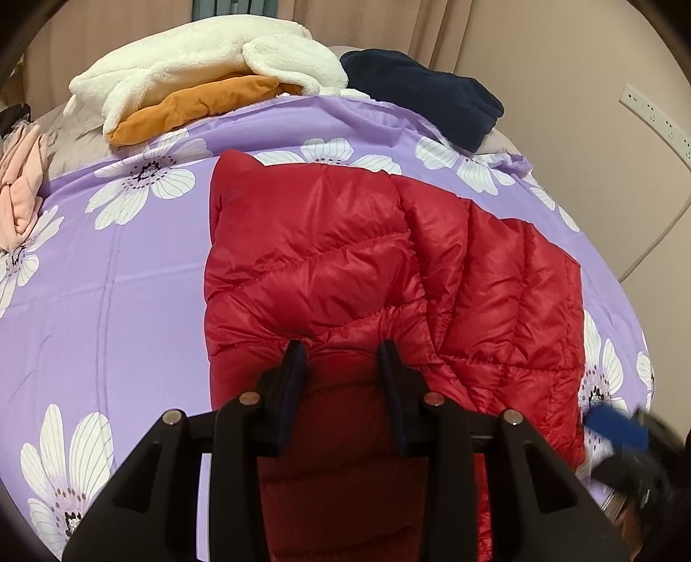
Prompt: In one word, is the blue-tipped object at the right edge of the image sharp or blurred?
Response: Blurred

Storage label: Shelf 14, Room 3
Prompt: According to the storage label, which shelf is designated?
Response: The label designates shelf 14.

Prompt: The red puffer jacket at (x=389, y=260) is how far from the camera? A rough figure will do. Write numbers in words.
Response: Twelve centimetres

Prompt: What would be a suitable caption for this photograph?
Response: Gripper over a red quilted garment on a bed

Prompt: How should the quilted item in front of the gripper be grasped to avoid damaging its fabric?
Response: Gently, without snagging the fabric

